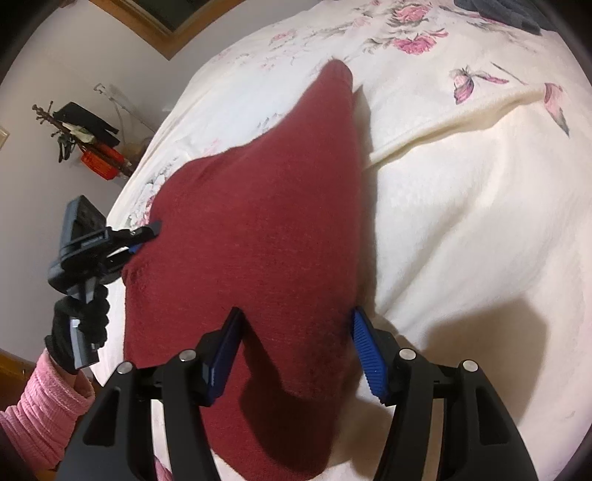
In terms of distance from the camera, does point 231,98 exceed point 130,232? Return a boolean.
True
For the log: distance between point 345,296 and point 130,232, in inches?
Approx. 9.7 inches
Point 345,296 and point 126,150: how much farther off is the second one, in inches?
Approx. 63.8 inches
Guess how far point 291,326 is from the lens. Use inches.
Approx. 4.2 inches
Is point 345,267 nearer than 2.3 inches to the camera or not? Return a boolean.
False
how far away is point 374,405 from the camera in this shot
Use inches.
Approx. 4.2 inches
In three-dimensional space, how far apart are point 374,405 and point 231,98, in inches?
Approx. 26.2 inches
